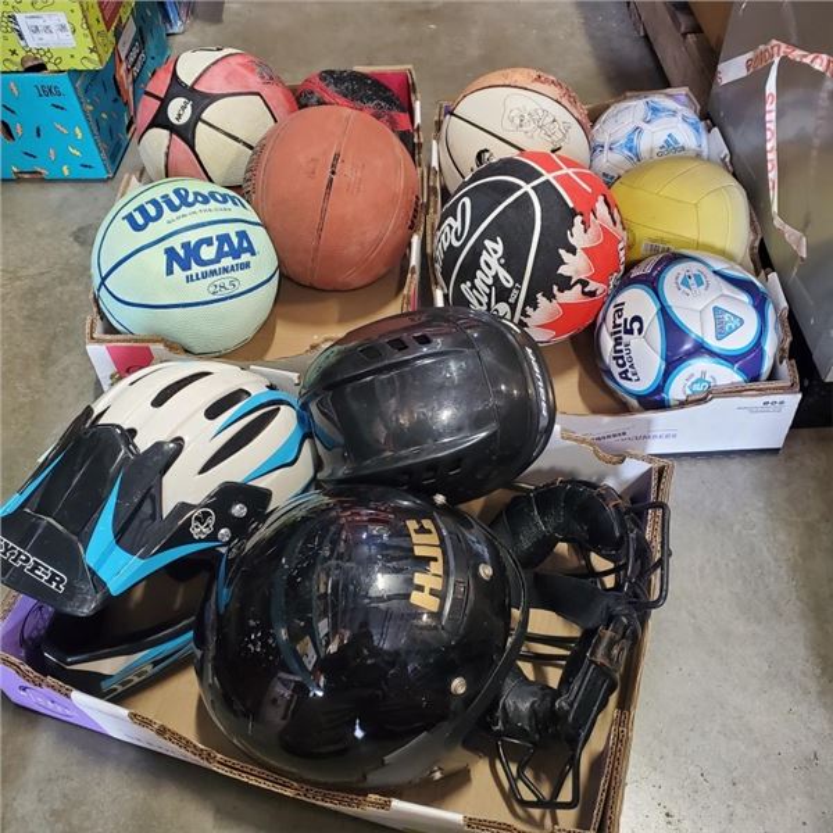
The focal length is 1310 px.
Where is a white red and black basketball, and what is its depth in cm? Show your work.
Position in the image: (532, 243)
Edges: (440, 215), (621, 272)
Apparent span = sqrt((621 - 440)^2 + (272 - 215)^2) = 190 px
Actual span: about 23.3 cm
Distance from the camera = focal length * actual span / apparent span = 1310 * 23.3 / 190 = 160.6 cm
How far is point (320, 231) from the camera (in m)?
1.664
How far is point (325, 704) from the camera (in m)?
1.261
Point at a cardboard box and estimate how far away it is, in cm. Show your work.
Position in the image: (672, 424)
Edges: (428, 190), (780, 446)
Apparent span = sqrt((780 - 428)^2 + (446 - 190)^2) = 435 px
Actual span: about 56.2 cm
Distance from the camera = focal length * actual span / apparent span = 1310 * 56.2 / 435 = 169.2 cm
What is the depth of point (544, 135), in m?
1.772
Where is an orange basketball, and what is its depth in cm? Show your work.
Position in the image: (333, 196)
Edges: (299, 111), (369, 282)
Apparent span = sqrt((369 - 299)^2 + (282 - 111)^2) = 185 px
Actual span: about 23.7 cm
Distance from the camera = focal length * actual span / apparent span = 1310 * 23.7 / 185 = 167.8 cm
